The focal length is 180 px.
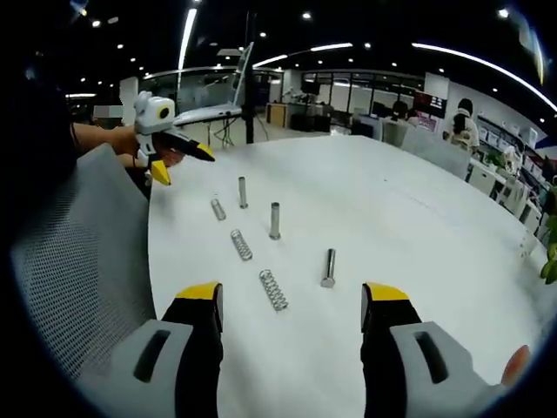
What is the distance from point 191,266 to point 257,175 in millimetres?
295

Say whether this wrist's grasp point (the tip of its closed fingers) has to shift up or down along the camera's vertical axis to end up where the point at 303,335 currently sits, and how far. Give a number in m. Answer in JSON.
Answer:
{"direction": "down", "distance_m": 0.066}

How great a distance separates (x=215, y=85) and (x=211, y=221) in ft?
17.272

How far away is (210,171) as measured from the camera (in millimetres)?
477

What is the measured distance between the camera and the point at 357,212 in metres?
0.341

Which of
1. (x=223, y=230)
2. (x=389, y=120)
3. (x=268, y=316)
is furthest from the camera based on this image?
(x=389, y=120)

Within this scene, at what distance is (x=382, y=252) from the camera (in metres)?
0.251

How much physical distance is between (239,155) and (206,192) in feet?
0.851

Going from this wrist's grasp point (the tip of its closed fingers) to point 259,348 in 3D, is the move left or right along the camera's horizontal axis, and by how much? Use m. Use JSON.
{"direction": "left", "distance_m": 0.029}

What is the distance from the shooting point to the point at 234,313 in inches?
6.58

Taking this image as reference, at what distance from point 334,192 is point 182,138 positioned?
34.0 centimetres

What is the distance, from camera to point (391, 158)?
2.377ft

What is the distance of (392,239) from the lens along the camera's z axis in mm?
275

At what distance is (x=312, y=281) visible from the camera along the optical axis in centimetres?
20.9

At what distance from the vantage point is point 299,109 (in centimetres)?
451.6

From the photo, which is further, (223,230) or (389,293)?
(223,230)

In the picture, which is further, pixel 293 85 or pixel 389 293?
pixel 293 85

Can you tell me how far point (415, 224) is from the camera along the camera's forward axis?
1.030ft

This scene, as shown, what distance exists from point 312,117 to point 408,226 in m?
4.999

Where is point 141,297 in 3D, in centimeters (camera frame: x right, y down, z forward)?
(-20.5, 12.8, 17.8)

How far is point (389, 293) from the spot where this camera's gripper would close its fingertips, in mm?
70

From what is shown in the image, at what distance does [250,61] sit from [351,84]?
5.217 meters

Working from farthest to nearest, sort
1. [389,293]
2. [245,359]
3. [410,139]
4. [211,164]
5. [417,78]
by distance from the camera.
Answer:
[417,78], [410,139], [211,164], [245,359], [389,293]

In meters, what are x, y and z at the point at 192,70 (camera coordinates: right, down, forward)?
(-2.608, -3.815, 3.641)

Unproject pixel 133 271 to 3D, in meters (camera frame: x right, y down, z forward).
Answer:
(-0.232, 0.098, 0.198)

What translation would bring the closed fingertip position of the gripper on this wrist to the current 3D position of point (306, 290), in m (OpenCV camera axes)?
(0.020, 0.035, 0.073)

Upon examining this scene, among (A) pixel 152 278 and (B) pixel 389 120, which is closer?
(A) pixel 152 278
